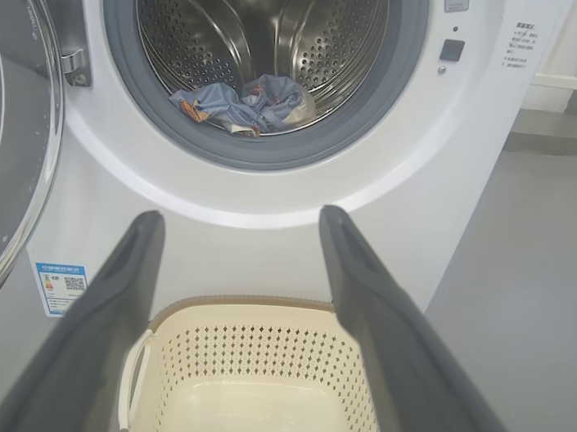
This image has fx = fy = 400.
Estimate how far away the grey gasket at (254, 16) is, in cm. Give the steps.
True span: about 32.6 cm
Edges: (103, 16), (425, 16)
Apparent span = 425 - 103 = 322 px
Depth = focal length * true span / apparent span = 400 * 32.6 / 322 = 40.5 cm
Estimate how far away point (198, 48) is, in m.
0.747
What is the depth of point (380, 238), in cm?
53.2
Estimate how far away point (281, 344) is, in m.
0.551
